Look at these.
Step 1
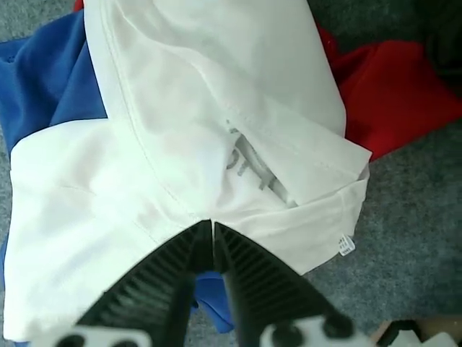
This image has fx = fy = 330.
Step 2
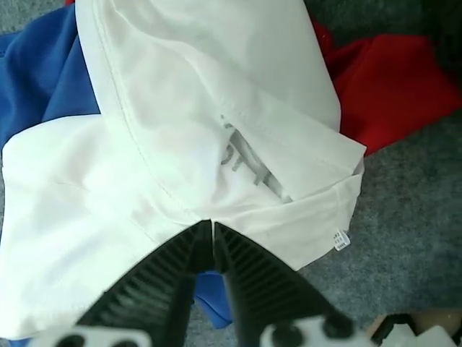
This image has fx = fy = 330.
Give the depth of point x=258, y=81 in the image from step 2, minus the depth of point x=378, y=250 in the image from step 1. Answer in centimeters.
-6.1 centimetres.
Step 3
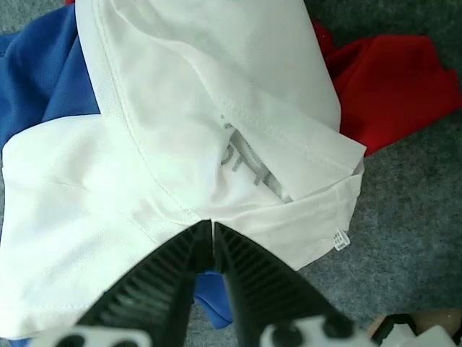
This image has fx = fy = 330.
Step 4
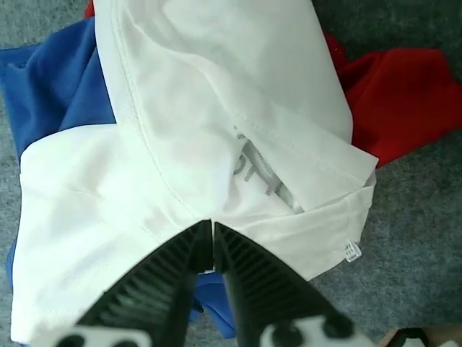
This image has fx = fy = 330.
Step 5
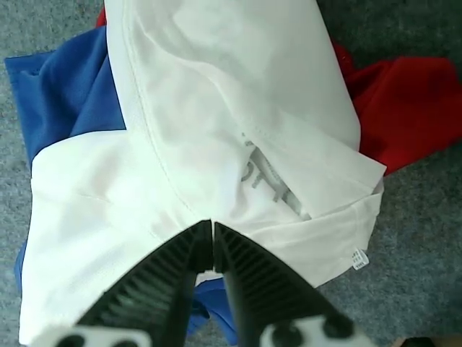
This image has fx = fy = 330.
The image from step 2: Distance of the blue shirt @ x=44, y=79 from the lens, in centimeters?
19.0 centimetres.
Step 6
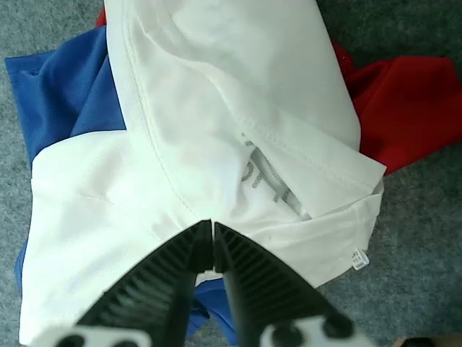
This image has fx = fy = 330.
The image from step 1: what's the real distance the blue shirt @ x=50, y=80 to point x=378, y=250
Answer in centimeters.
23.9 centimetres.
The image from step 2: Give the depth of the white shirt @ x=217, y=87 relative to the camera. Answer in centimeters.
16.9 centimetres.
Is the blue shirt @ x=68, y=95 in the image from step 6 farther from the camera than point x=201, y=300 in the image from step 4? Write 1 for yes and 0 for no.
0
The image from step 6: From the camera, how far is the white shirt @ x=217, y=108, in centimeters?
18.2 centimetres.
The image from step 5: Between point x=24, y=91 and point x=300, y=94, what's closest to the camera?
Point x=300, y=94.
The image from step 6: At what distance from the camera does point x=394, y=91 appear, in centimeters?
17.9 centimetres.
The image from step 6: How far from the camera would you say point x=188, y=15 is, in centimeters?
18.4 centimetres.
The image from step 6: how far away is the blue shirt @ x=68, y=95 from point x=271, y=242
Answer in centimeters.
15.1 centimetres.
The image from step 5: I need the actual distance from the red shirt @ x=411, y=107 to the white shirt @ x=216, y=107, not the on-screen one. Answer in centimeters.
10.9 centimetres.
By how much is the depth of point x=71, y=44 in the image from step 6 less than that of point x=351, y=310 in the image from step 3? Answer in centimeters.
4.9 centimetres.
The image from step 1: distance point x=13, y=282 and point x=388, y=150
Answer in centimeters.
23.9 centimetres.
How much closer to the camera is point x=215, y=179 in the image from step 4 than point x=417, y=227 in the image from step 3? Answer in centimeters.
4.8 centimetres.
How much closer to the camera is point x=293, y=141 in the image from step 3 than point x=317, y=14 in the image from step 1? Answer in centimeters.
2.8 centimetres.
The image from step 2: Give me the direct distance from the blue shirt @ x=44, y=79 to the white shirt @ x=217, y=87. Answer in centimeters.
10.4 centimetres.
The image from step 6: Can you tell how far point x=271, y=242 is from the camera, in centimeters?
18.5 centimetres.
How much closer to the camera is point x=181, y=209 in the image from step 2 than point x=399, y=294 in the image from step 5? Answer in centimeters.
4.2 centimetres.
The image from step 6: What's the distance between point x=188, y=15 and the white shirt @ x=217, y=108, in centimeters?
5.5 centimetres.
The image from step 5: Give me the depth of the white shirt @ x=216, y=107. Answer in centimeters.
18.2 centimetres.
